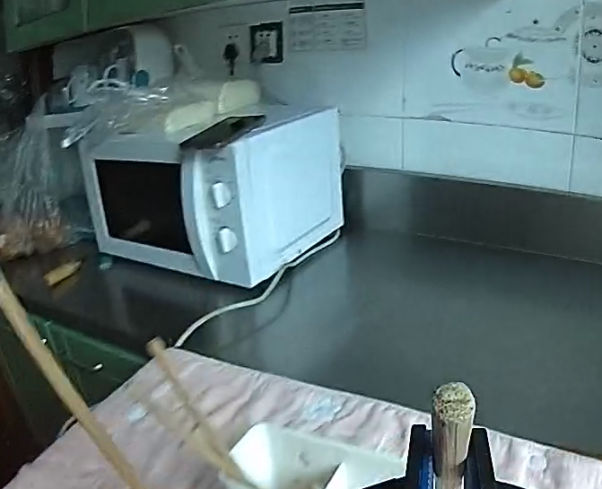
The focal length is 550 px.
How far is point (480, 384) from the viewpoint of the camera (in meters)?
0.631

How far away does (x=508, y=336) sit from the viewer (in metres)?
0.719

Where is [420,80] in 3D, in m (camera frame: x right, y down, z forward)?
(0.213, -0.314, 1.001)

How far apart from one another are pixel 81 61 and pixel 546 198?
3.652 ft

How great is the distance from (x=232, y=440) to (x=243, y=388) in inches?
3.72

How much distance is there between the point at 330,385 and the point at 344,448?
31.3 cm

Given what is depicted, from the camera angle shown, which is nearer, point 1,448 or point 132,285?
point 132,285

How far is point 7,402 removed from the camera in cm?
132.3

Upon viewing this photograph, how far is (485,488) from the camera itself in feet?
0.290

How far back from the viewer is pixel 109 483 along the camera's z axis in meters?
0.527

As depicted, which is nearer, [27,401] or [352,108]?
[352,108]

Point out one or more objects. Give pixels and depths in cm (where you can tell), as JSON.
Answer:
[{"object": "white utensil holder", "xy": [282, 485]}, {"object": "white microwave", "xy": [219, 198], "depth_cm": 86.4}, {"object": "chopstick", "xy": [179, 388]}]

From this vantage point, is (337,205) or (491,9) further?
(337,205)

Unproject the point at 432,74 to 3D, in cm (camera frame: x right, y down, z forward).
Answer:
(23.3, -32.4, 98.4)

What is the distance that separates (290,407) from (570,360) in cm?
36.9

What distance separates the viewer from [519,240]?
0.983 m

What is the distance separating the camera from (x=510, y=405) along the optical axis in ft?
1.929

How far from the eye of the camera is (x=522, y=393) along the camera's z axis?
0.604 meters
